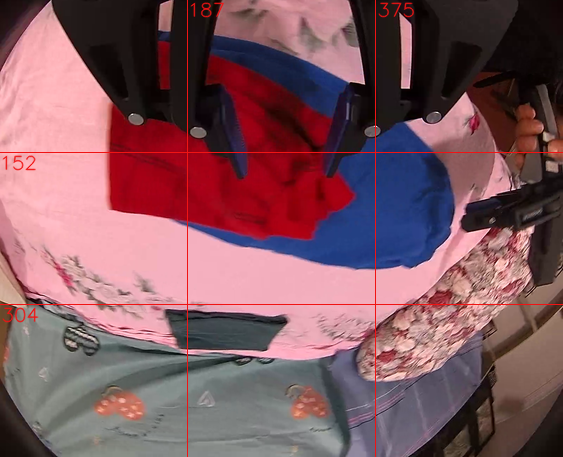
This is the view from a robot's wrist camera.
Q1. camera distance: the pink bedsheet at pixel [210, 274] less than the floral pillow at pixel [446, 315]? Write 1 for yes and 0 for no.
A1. 1

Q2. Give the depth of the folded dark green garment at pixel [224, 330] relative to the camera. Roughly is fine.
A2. ~42 centimeters.

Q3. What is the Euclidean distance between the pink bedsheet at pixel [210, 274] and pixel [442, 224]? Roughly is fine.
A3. ~35 centimeters.

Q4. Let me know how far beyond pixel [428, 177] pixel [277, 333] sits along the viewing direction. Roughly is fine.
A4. ~26 centimeters.

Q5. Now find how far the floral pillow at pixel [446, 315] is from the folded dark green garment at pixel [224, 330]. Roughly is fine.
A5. ~58 centimeters.

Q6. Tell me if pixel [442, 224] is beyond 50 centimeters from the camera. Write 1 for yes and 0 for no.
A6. 0

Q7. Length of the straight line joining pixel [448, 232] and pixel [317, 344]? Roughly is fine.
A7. ~53 centimeters.

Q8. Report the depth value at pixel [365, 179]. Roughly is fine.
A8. ~20 centimeters.

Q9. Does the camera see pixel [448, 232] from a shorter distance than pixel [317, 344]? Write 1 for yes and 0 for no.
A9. 1

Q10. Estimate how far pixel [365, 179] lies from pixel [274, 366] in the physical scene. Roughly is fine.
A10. ~66 centimeters.

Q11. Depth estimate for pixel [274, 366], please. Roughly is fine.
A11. ~61 centimeters.

